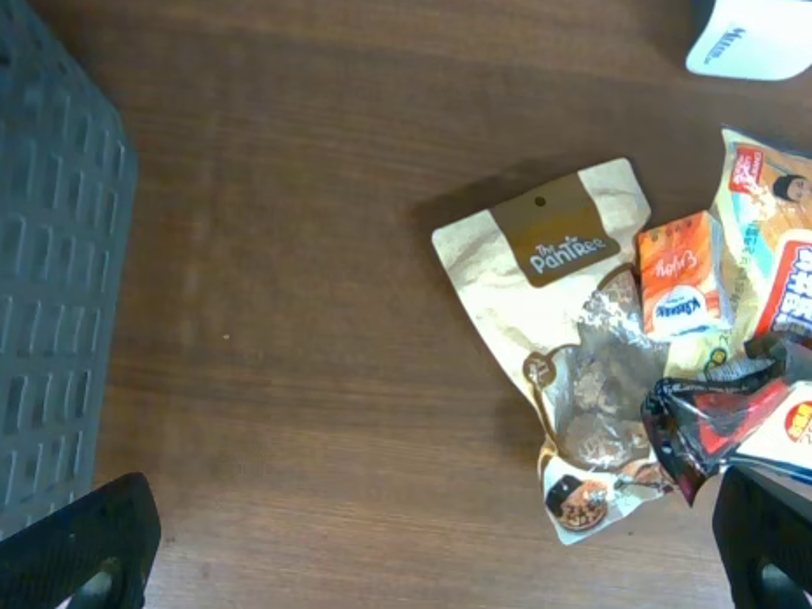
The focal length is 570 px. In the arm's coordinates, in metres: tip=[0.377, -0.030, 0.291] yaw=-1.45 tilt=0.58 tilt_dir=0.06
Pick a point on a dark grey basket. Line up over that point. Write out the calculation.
Dark grey basket: pixel (6, 151)
Going straight down, the gripper lands at: (421, 403)
Gap right in the image ≈ -0.188 m
Gap up in the image ≈ 0.118 m
Image right, in the arm's axes = (cos(yaw), sin(yaw)) = (cos(-1.45), sin(-1.45)) = (0.121, -0.993)
Image up, in the arm's axes = (-sin(yaw), cos(yaw)) = (0.993, 0.121)
Move = gap right × image right + gap up × image up = -0.188 × (0.121, -0.993) + 0.118 × (0.993, 0.121) = (0.094, 0.201) m
Goal = tip + move = (0.377, -0.030) + (0.094, 0.201) = (0.471, 0.171) m
Length of the move = √(0.094² + 0.201²) = 0.222 m
Lined up before the move (within 0.02 m)? 0.222 ≥ 0.02, so no
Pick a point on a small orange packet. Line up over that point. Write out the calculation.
Small orange packet: pixel (686, 301)
Going straight down, the gripper lands at: (421, 403)
Gap right in the image ≈ 0.163 m
Gap up in the image ≈ 0.067 m
Image right, in the arm's axes = (cos(yaw), sin(yaw)) = (cos(-1.45), sin(-1.45)) = (0.121, -0.993)
Image up, in the arm's axes = (-sin(yaw), cos(yaw)) = (0.993, 0.121)
Move = gap right × image right + gap up × image up = 0.163 × (0.121, -0.993) + 0.067 × (0.993, 0.121) = (0.086, -0.154) m
Goal = tip + move = (0.377, -0.030) + (0.086, -0.154) = (0.463, -0.184) m
Length of the move = √(0.086² + (-0.154)²) = 0.176 m
Lined up before the move (within 0.02 m)? 0.176 ≥ 0.02, so no
